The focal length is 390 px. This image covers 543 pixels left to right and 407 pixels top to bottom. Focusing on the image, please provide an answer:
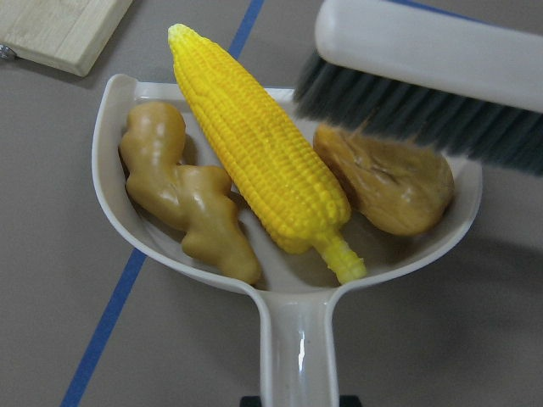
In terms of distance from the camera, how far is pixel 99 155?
22.7 cm

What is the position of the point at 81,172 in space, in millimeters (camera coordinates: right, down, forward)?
(-134, -23, 278)

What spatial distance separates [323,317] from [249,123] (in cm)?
12.3

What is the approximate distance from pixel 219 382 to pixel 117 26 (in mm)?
278

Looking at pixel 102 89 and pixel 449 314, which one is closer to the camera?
pixel 449 314

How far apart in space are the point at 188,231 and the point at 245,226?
3.7 cm

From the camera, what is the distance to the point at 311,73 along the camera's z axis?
0.563 ft

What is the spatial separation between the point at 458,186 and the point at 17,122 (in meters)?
0.309

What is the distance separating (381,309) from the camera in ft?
0.813

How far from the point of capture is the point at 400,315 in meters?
0.247

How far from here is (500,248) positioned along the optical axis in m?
0.260

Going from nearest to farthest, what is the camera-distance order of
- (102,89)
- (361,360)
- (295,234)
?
1. (295,234)
2. (361,360)
3. (102,89)

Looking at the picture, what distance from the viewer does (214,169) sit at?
0.778ft

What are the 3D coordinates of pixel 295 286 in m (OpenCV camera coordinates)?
(0.014, 0.048, 0.236)

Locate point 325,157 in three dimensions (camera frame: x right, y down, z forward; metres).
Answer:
(0.032, -0.029, 0.235)

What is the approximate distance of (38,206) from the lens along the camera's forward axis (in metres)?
0.270

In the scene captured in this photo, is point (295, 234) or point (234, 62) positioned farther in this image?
point (234, 62)

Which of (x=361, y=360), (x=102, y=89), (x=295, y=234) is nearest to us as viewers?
(x=295, y=234)

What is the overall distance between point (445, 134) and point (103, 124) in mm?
195

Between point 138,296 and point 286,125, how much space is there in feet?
0.465

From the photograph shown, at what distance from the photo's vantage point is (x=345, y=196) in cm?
22.8

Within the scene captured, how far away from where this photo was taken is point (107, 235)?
0.263 m

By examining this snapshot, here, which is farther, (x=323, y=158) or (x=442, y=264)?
(x=442, y=264)
